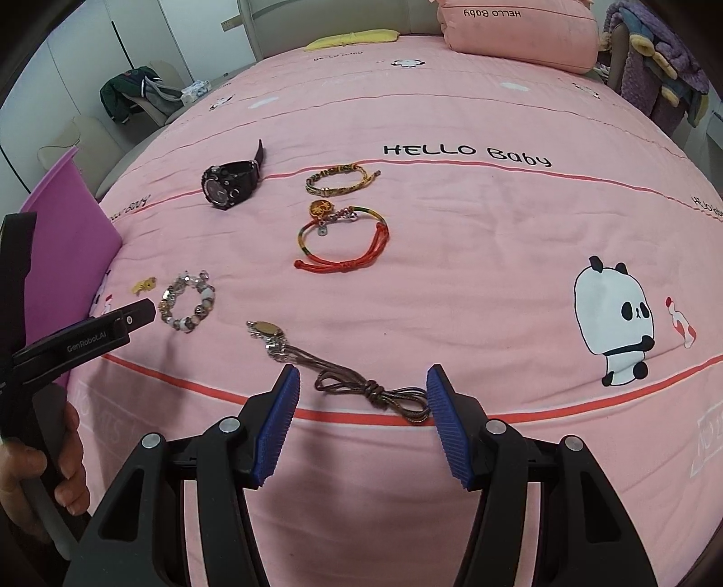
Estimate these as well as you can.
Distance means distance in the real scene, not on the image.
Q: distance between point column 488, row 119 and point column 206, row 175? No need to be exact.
~38 centimetres
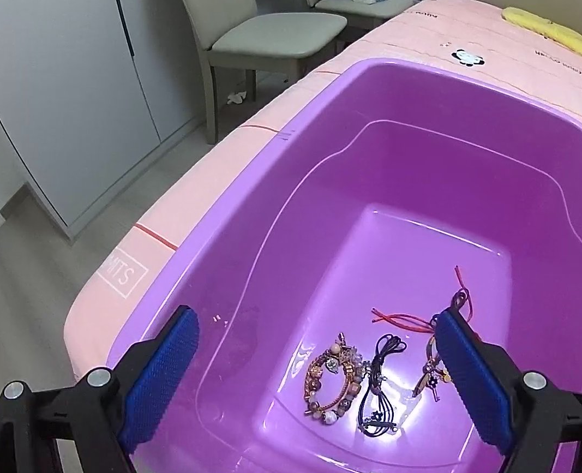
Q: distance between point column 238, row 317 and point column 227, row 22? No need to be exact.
~114 centimetres
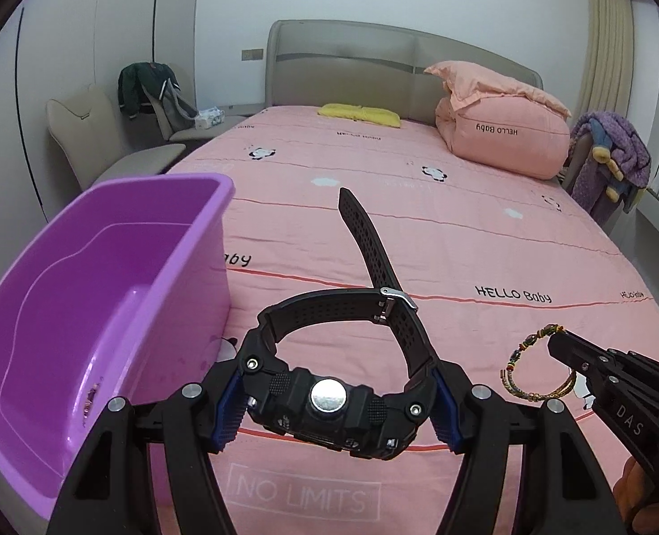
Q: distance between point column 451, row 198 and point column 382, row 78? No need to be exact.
~117 centimetres
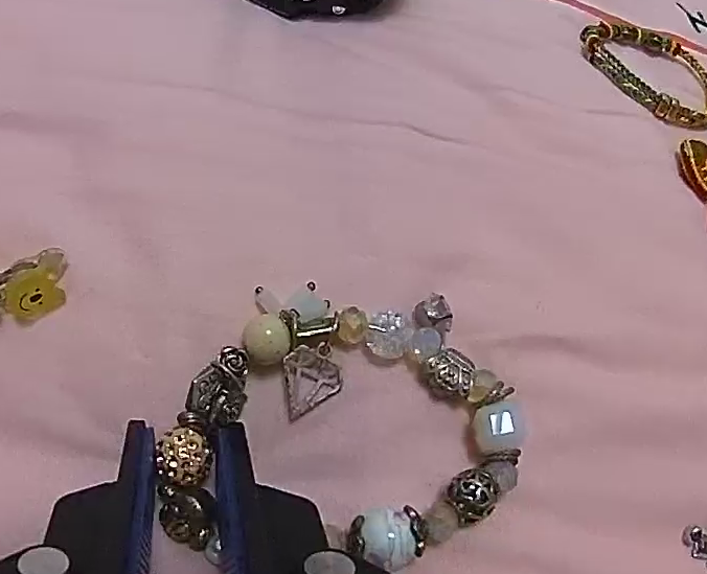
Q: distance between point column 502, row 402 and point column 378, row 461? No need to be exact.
~3 centimetres
